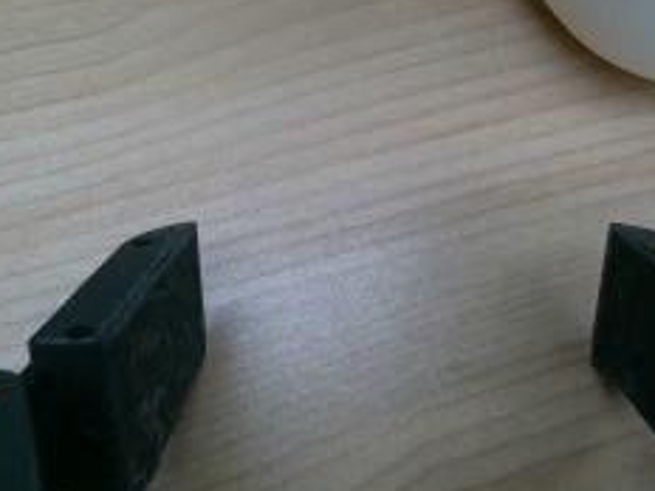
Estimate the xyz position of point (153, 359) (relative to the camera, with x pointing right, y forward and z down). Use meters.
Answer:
(-0.023, 0.082, 0.015)

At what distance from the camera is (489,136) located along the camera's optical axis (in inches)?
6.39

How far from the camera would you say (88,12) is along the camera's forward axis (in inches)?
7.08

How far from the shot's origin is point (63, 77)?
16.9 cm

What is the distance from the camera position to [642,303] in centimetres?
9.1

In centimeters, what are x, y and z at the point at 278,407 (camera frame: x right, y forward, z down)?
(-1.0, 13.1, 3.5)

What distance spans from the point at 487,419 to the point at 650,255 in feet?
0.186

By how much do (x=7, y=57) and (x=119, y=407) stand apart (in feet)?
0.457

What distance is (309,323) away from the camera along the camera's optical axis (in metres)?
0.140

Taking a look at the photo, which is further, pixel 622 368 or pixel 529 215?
pixel 529 215

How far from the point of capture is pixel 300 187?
15.5cm

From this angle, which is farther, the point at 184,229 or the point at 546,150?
the point at 546,150

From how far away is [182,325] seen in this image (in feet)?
0.307

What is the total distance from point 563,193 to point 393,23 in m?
0.070

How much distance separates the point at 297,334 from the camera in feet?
0.454

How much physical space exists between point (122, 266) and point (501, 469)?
8.7 centimetres

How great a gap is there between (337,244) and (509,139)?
5.6 cm

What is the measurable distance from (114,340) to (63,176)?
0.324 ft

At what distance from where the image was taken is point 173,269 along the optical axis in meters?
0.089

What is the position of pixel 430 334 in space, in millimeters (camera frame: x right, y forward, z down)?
(23, 139, 20)

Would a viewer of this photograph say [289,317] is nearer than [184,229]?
No
